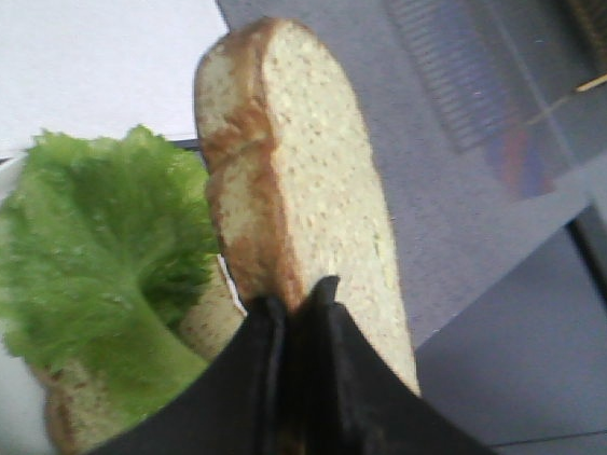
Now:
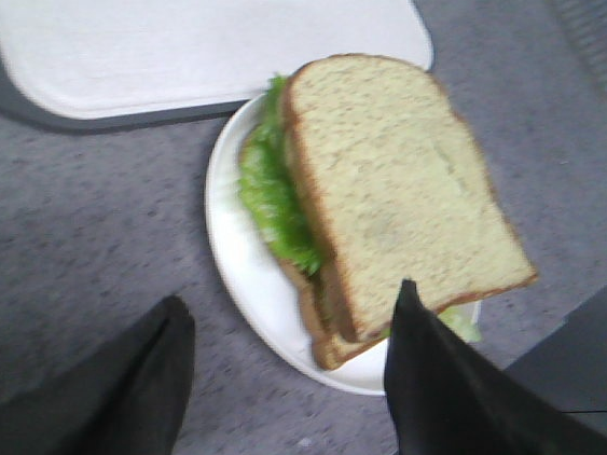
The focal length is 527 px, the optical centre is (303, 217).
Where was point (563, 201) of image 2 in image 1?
hidden
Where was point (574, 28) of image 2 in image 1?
[429, 86]
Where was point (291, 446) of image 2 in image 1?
out of view
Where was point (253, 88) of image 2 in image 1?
[21, 145]
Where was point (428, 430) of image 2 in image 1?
on the gripper
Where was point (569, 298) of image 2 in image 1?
hidden
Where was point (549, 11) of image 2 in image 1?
[403, 68]
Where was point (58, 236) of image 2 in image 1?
out of view
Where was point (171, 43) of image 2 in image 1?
out of view
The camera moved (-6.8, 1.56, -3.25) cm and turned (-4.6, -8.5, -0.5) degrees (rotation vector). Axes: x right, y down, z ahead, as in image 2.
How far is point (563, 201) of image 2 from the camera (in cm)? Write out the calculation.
Match in image 1: hidden, so can't triangulate
Depth by eye ≈ 44.5 cm
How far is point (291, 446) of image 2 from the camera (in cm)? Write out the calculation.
Match in image 1: out of view, so can't triangulate
Depth by eye ≈ 25.7 cm
